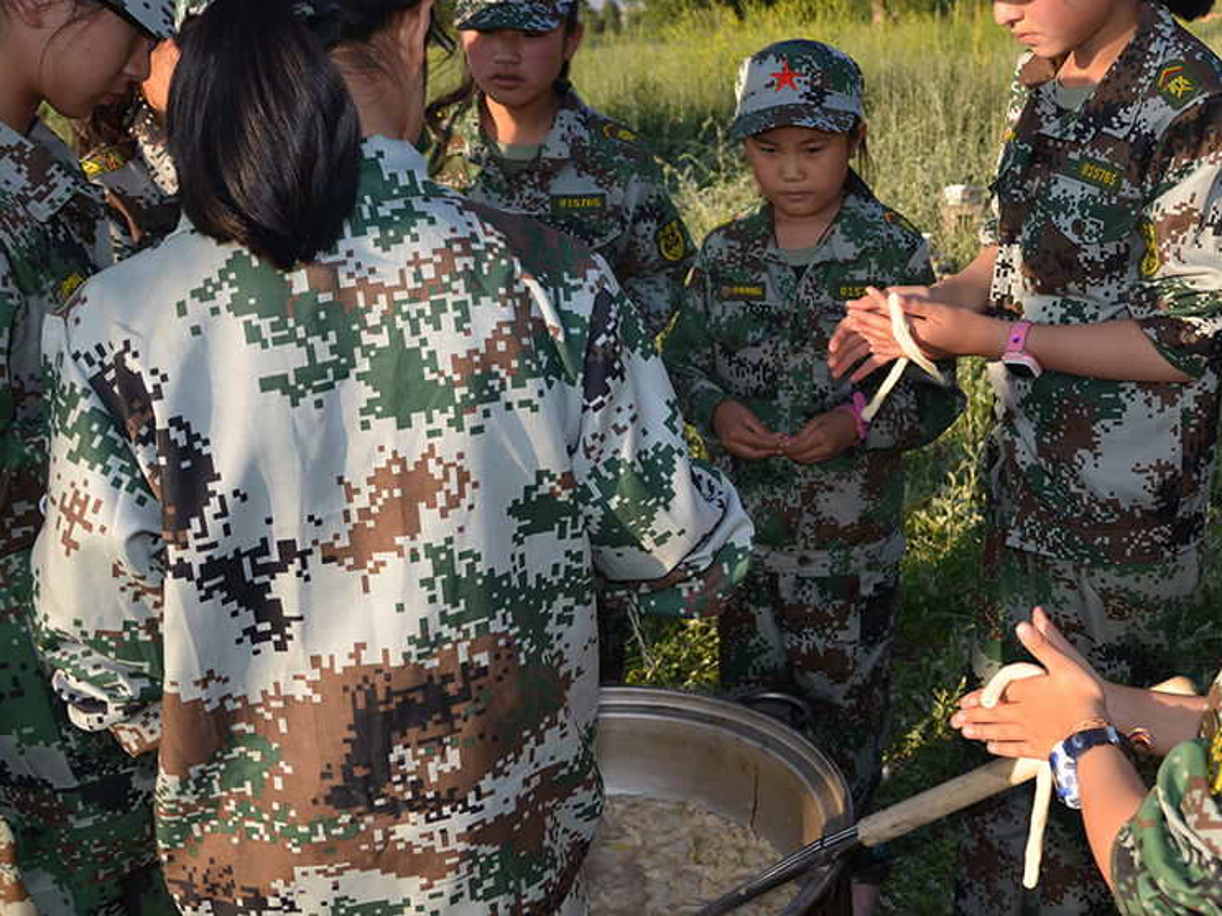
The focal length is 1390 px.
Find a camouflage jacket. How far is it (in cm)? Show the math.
Location: (1122, 260)
Endpoints: (1092, 556), (1147, 4)
Span in the image = √((1147 - 1092)² + (556 - 4)²) = 555 px
Actual span ≈ 61.0 cm
Distance from the camera = focal length · actual span / span in the image = 1390 · 61.0 / 555 = 152.8 cm
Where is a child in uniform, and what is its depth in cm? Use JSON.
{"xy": [555, 148], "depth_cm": 216.6}
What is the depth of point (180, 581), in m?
0.896
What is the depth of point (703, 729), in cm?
151.9
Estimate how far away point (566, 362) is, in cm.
95.7
